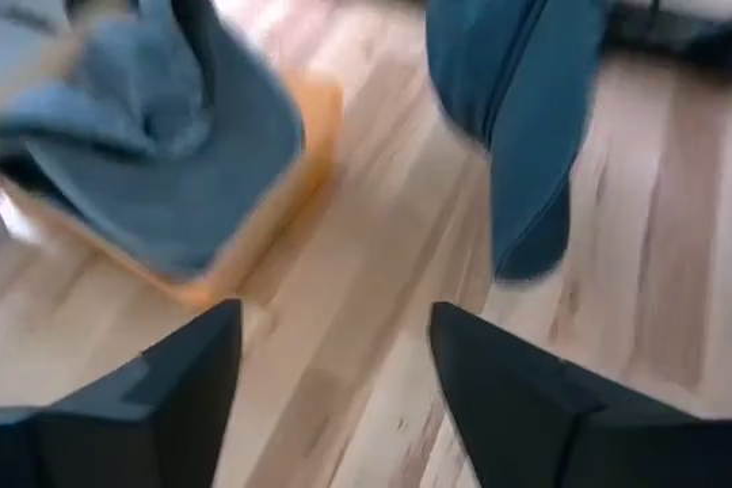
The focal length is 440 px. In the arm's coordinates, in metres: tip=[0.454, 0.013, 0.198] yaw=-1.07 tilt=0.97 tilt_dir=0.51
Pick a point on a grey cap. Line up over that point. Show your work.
Grey cap: pixel (160, 161)
Going straight down, the gripper lands at: (326, 462)
Gap right in the picture ≈ -0.118 m
Gap up in the picture ≈ 0.191 m
Picture right, in the arm's axes = (cos(yaw), sin(yaw)) = (cos(-1.07), sin(-1.07)) = (0.480, -0.877)
Picture up, in the arm's axes = (-sin(yaw), cos(yaw)) = (0.877, 0.480)
Move = gap right × picture right + gap up × picture up = -0.118 × (0.480, -0.877) + 0.191 × (0.877, 0.480) = (0.111, 0.195) m
Goal = tip + move = (0.454, 0.013) + (0.111, 0.195) = (0.565, 0.208) m
Length of the move = √(0.111² + 0.195²) = 0.224 m
Lined up already (within 0.02 m)? 0.224 ≥ 0.02, so no
